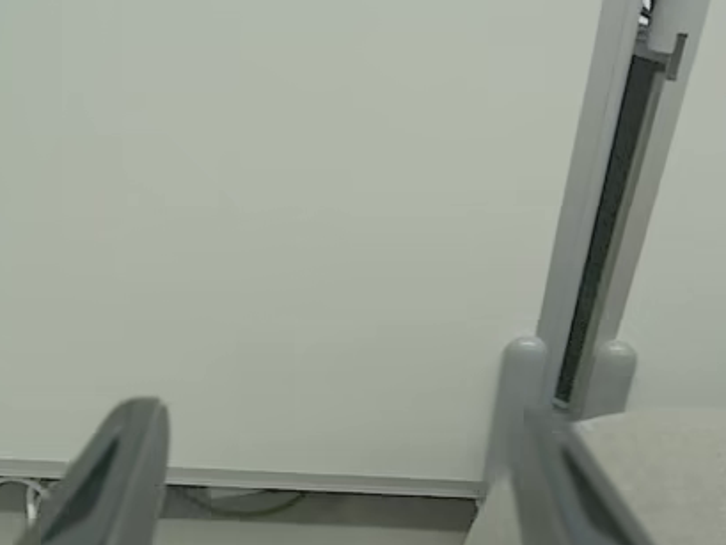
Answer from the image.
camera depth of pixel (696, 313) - 76.4 cm
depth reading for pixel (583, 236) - 73.3 cm
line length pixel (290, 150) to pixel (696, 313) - 37.8 cm
